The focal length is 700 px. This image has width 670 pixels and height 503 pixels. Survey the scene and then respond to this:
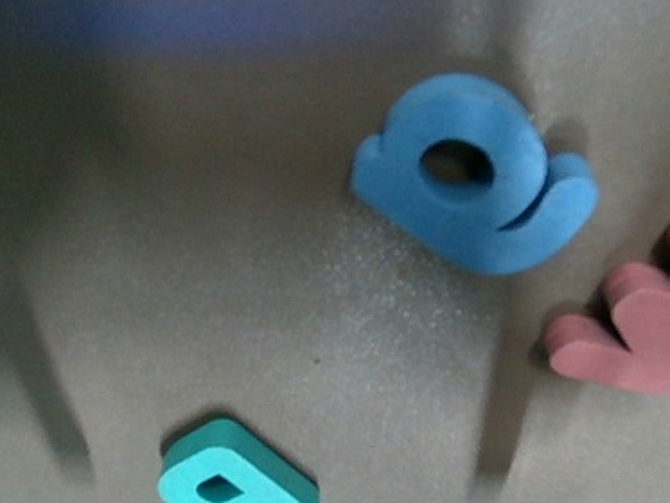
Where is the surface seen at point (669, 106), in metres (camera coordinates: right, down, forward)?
(0.048, -0.020, 0.101)

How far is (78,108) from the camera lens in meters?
0.106

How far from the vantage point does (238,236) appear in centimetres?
11.7

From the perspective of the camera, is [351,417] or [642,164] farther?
[351,417]

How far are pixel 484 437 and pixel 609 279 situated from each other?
0.045 metres

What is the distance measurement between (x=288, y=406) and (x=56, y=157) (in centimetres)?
6.5

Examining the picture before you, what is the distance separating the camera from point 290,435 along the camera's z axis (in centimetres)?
14.5

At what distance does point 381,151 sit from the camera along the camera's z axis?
99 mm

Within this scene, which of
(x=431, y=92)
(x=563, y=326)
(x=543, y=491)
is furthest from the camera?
(x=543, y=491)

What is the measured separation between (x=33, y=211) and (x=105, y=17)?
0.036 metres

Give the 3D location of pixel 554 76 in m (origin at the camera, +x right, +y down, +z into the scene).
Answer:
(0.031, -0.024, 0.100)

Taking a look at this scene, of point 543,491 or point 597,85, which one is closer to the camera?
point 597,85

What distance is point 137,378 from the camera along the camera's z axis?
0.137 meters

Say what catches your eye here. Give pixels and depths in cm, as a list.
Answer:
- blue letter (471,196): 10.4 cm
- teal letter (238,487): 14.7 cm

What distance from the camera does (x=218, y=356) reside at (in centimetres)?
13.3

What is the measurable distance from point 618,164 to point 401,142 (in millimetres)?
35

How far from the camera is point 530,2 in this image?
9.4cm

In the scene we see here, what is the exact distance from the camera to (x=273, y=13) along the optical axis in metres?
0.097
